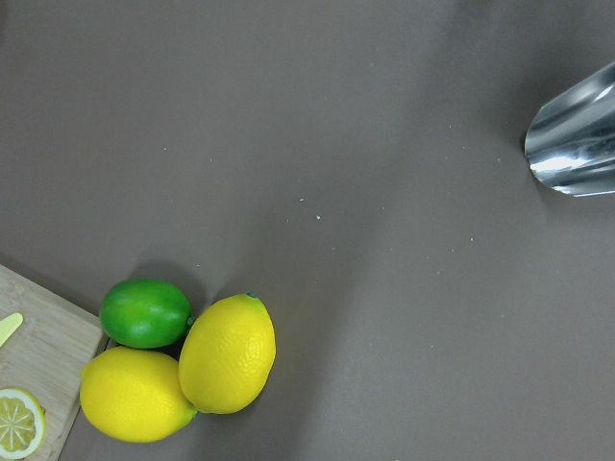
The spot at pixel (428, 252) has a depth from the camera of 0.342m.
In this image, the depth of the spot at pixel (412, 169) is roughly 0.344m.
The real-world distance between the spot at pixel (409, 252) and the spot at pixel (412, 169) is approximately 0.064m.
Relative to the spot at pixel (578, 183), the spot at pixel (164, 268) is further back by 0.053m.
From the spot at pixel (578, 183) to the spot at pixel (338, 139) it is 0.178m.
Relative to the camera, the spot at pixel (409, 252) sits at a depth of 0.344m.
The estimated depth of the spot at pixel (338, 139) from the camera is 0.352m.
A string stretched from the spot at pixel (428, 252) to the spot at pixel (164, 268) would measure 0.215m.
